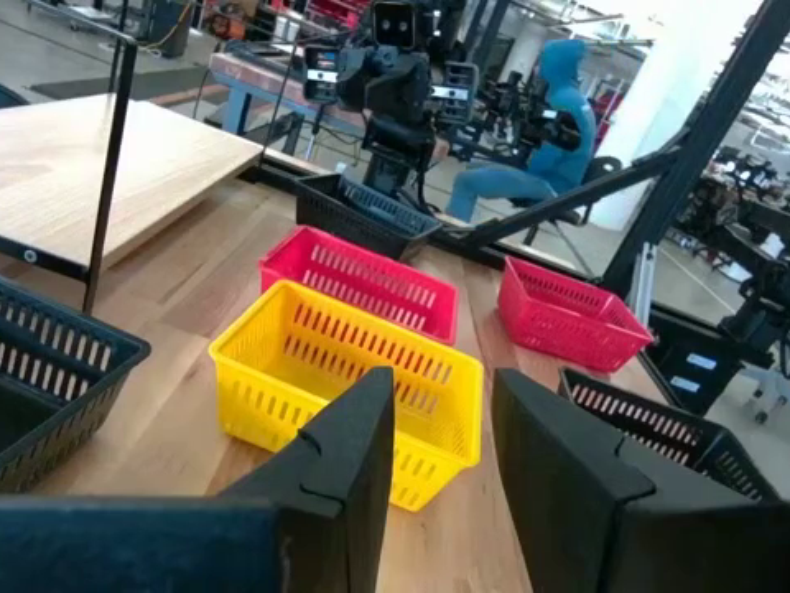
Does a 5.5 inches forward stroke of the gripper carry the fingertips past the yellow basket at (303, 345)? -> no
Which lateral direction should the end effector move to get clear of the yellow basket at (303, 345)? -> right
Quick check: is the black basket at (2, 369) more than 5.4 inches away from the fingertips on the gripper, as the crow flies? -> yes
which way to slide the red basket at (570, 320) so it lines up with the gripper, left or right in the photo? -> left
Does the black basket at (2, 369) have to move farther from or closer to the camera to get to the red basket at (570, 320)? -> farther
